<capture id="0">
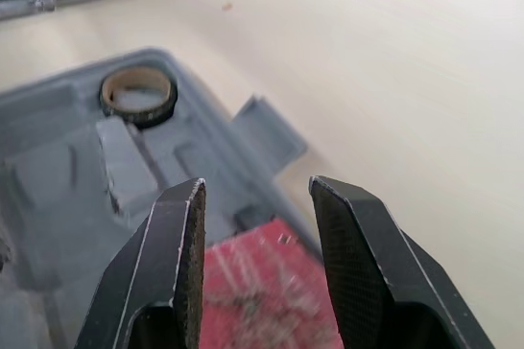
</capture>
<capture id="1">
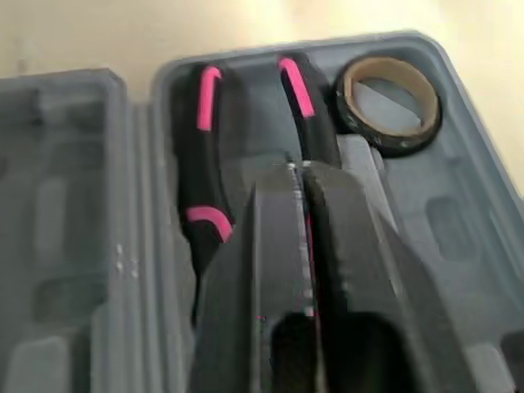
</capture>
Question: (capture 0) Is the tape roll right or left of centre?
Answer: left

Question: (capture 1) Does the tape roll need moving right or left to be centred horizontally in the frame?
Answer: left

